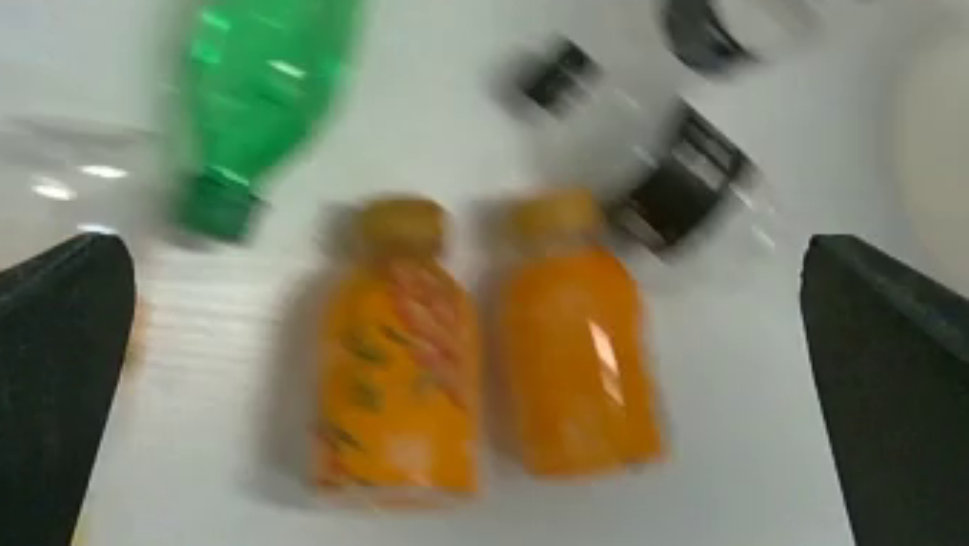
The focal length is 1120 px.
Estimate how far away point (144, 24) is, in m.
0.444
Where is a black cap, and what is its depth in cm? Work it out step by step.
Pixel: (553, 75)
Edge pixels: (528, 102), (580, 49)
Apparent span = √((580 - 528)² + (102 - 49)²) = 74 px
Actual span ≈ 3.3 cm
Distance = focal length × actual span / apparent span = 1120 × 3.3 / 74 = 49.9 cm
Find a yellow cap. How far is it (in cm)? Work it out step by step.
Pixel: (395, 221)
Edge pixels: (355, 224), (444, 224)
Apparent span = 444 - 355 = 89 px
Actual span ≈ 3.5 cm
Distance = focal length × actual span / apparent span = 1120 × 3.5 / 89 = 44.0 cm
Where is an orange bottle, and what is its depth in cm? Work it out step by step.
Pixel: (587, 398)
Edge pixels: (549, 196), (595, 472)
Apparent span = √((595 - 549)² + (472 - 196)²) = 280 px
Actual span ≈ 11.3 cm
Distance = focal length × actual span / apparent span = 1120 × 11.3 / 280 = 45.2 cm
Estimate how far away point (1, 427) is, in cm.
11.2
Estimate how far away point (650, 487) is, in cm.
51.0
